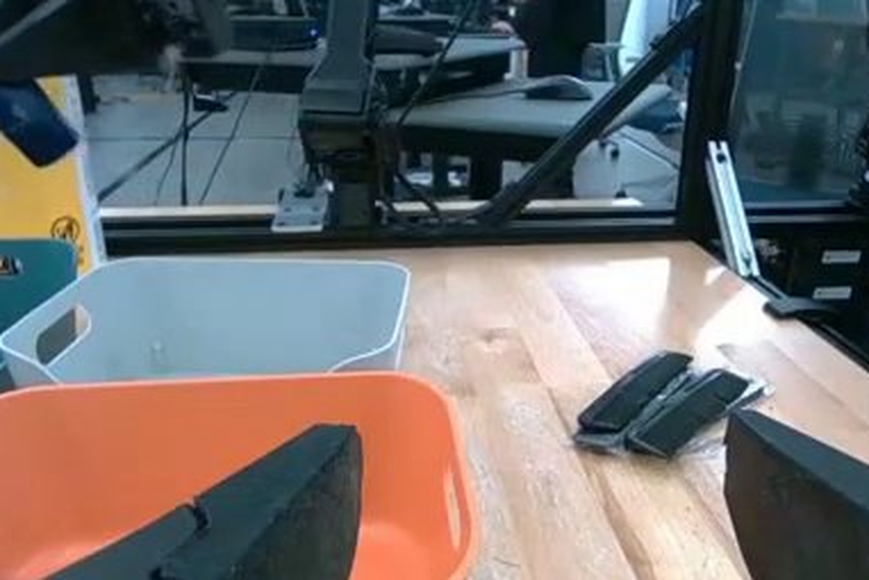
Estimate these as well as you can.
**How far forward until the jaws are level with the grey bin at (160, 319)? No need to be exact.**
14 inches ahead.

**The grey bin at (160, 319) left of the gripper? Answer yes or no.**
yes

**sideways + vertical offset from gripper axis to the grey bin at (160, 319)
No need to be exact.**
Go 8 inches left and 5 inches down.

